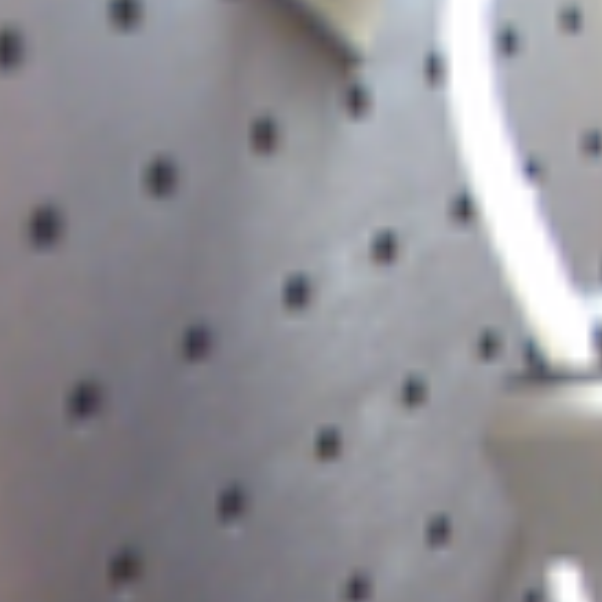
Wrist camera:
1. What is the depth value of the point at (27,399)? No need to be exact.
20 cm
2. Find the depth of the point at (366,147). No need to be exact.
24 cm
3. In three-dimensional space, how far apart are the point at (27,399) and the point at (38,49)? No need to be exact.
5 cm
